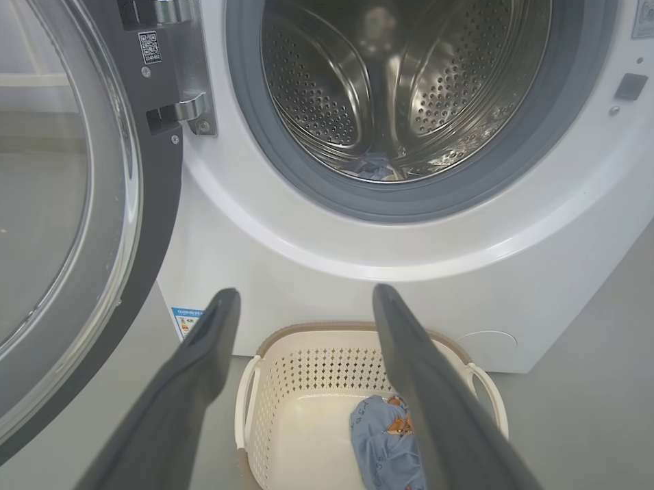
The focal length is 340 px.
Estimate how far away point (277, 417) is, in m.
0.481
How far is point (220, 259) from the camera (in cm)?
40.9
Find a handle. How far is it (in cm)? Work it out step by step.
Location: (244, 408)
Edges: (238, 448), (251, 360)
Span in pixels = √((251 - 238)² + (448 - 360)²) = 89 px
Actual span ≈ 9.2 cm
Distance = focal length × actual span / span in pixels = 340 × 9.2 / 89 = 35.1 cm
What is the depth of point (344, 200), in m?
0.373
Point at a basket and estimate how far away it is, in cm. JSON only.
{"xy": [313, 371], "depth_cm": 50.3}
